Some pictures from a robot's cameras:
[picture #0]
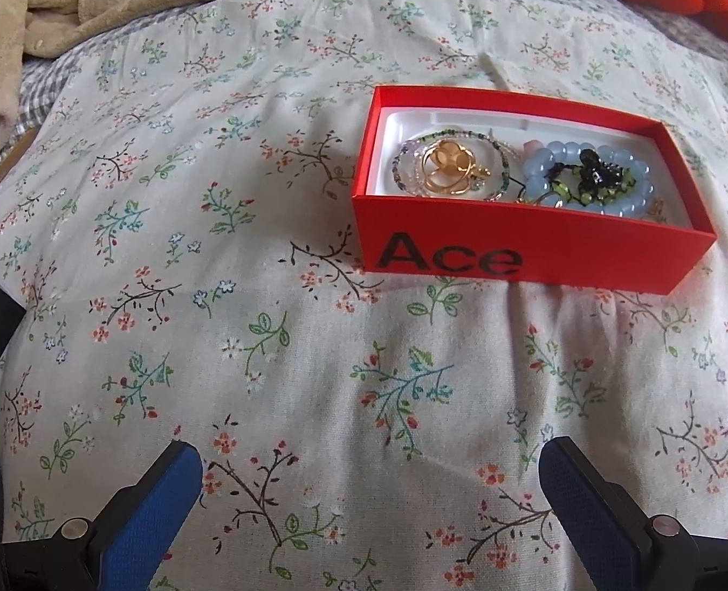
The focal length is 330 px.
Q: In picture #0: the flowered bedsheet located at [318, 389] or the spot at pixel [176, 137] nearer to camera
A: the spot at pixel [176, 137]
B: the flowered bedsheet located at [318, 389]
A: B
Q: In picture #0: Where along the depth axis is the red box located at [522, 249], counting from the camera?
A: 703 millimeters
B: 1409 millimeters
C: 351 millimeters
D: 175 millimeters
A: D
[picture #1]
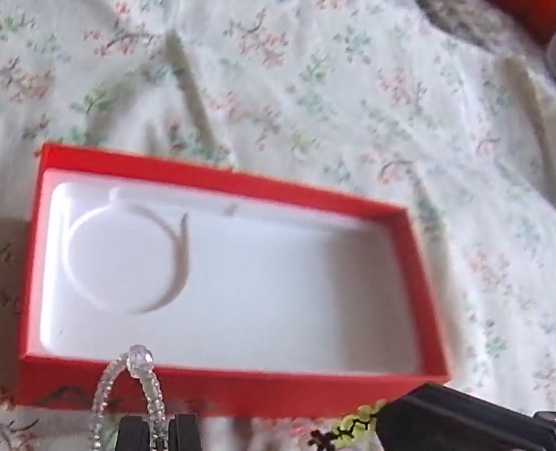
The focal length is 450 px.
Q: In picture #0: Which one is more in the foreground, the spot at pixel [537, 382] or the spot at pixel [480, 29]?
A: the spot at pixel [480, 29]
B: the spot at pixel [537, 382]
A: B
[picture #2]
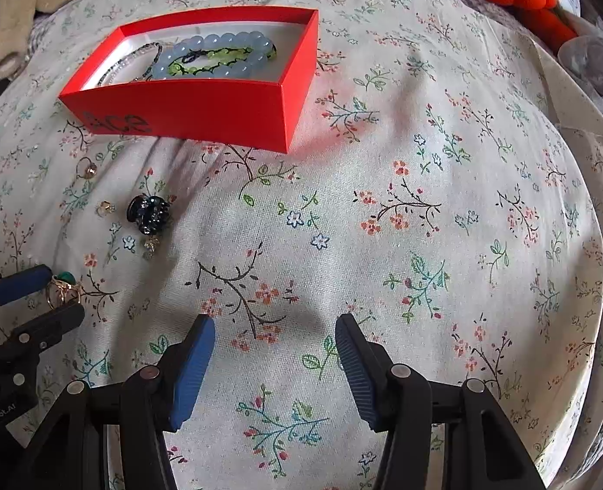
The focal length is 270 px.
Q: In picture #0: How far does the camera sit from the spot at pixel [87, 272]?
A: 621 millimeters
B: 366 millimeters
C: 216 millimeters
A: C
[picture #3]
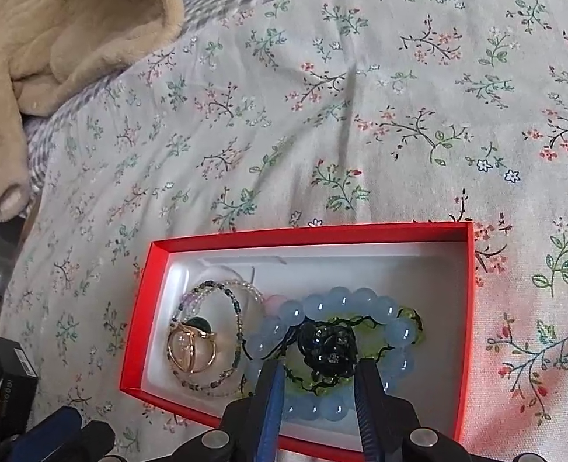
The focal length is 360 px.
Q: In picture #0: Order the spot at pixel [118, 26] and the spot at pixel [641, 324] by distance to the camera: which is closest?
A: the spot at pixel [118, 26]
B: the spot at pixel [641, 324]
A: B
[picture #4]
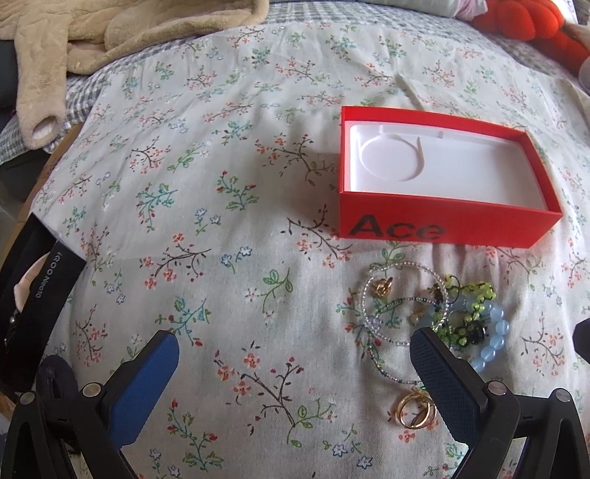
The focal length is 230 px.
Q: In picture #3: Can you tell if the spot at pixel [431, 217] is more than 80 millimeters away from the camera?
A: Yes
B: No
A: A
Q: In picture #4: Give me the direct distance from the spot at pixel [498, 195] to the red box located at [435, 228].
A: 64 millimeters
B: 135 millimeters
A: A
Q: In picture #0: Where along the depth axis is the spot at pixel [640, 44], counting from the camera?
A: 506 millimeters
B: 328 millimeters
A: B
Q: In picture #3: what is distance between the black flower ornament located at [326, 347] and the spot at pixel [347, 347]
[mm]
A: 9 millimeters
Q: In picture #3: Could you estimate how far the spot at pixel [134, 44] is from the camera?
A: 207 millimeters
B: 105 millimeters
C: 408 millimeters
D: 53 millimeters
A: C
